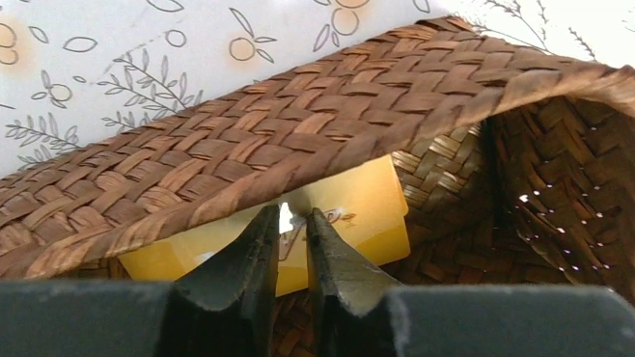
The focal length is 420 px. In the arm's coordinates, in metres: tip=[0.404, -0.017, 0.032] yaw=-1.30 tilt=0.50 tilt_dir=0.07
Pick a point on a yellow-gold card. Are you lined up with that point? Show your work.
Yellow-gold card: at (359, 200)
Going straight down, the gripper lands at: (291, 215)
Error right in the picture: about 0.024 m
Error up in the picture: about 0.005 m
Picture right, in the arm's axes = (cos(yaw), sin(yaw)) = (cos(-1.30), sin(-1.30)) = (0.267, -0.964)
Picture up, in the arm's axes = (-sin(yaw), cos(yaw)) = (0.964, 0.267)
Move = error right * picture right + error up * picture up = 0.024 * (0.267, -0.964) + 0.005 * (0.964, 0.267) = (0.011, -0.022) m
New position = tip + move = (0.404, -0.017) + (0.011, -0.022) = (0.415, -0.039) m
Distance to move = sqrt(0.011^2 + (-0.022)^2) = 0.025 m
Lined up (within 0.02 m)? 0.025 >= 0.02, so no
